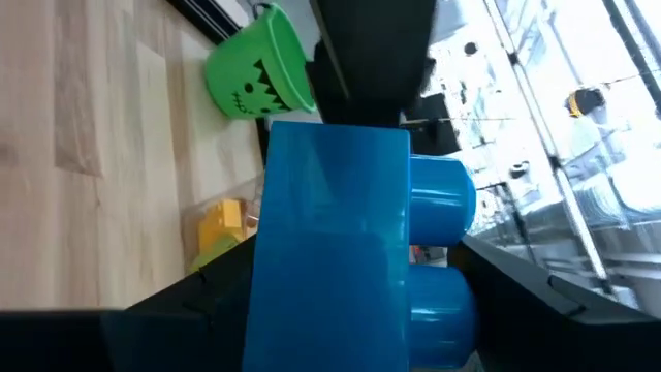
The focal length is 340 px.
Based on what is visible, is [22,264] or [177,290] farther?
[22,264]

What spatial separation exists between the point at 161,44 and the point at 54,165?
0.241 meters

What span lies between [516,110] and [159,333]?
209.29 inches

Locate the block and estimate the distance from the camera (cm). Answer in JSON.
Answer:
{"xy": [331, 248], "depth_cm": 7.9}

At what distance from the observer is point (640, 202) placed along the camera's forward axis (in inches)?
137.45

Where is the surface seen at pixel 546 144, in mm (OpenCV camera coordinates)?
(2854, -574, 4379)

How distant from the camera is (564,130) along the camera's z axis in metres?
4.162

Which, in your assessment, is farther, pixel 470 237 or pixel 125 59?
pixel 125 59

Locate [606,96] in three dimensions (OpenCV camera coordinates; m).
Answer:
(3.014, -0.993, 3.612)

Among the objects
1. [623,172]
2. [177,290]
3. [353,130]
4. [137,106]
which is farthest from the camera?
[623,172]

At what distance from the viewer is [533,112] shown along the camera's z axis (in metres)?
4.441

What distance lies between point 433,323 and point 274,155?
0.056m

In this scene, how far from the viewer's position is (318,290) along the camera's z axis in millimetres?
76

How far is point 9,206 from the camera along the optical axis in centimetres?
22.6

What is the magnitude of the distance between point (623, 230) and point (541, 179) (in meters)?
1.047

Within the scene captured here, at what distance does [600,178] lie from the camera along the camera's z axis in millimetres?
3861

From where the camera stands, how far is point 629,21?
3241 millimetres

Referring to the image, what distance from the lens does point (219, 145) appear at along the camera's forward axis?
500mm
